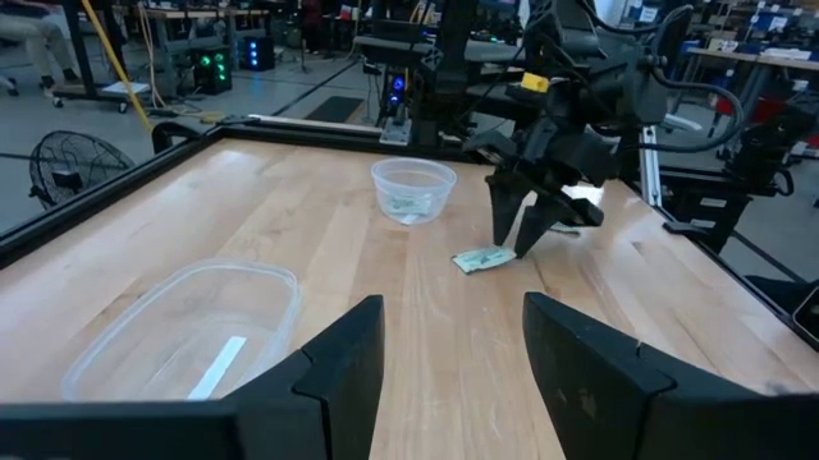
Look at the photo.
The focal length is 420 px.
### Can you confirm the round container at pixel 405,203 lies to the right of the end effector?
no

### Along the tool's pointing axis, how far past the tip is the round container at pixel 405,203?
39.0 cm

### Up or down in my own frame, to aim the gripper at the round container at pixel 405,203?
down

